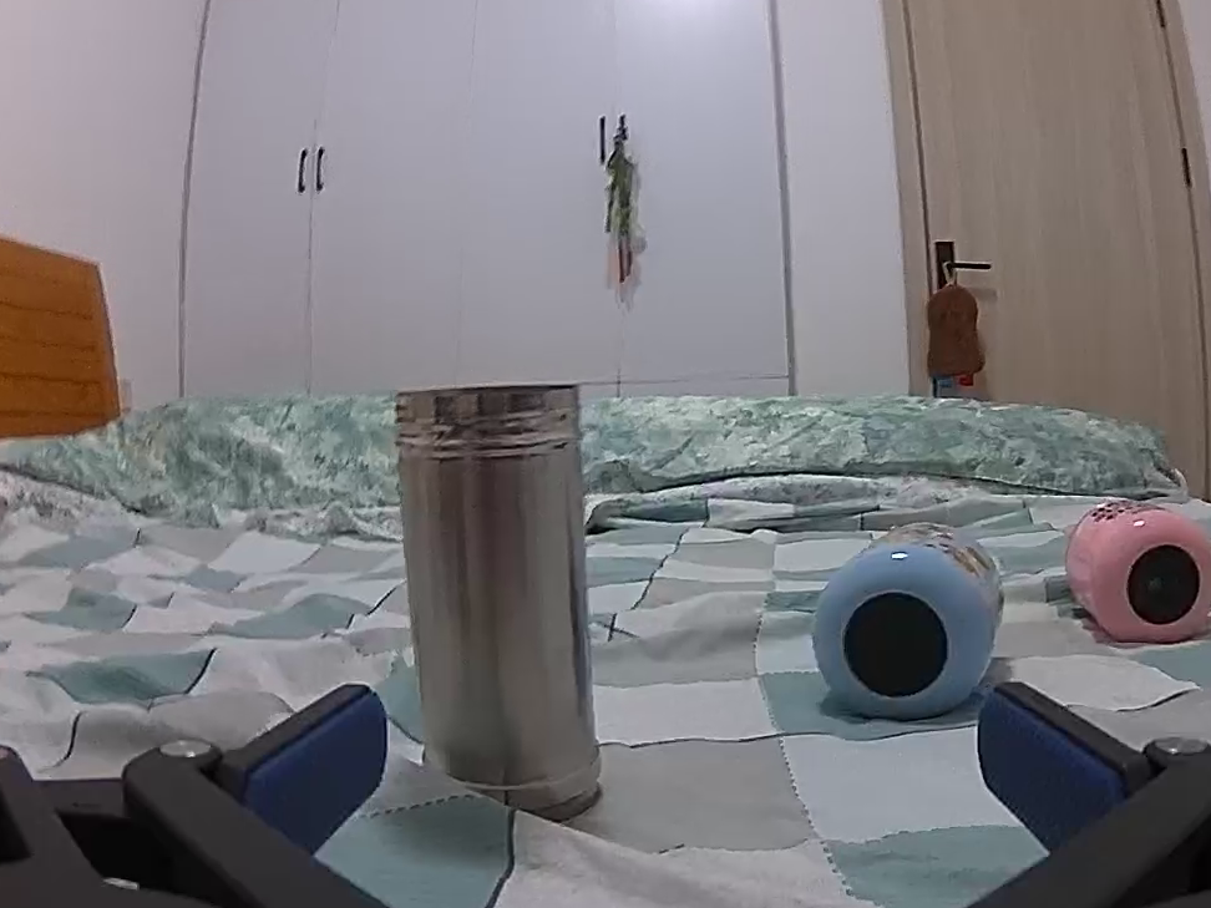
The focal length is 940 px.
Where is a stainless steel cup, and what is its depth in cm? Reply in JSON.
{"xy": [500, 597], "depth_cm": 29.5}
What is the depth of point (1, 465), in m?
1.134
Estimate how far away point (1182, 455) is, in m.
2.332
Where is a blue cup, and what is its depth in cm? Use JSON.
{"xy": [901, 634], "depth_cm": 39.1}
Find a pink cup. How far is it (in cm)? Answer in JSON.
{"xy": [1144, 571], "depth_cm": 48.9}
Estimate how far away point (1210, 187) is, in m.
2.312
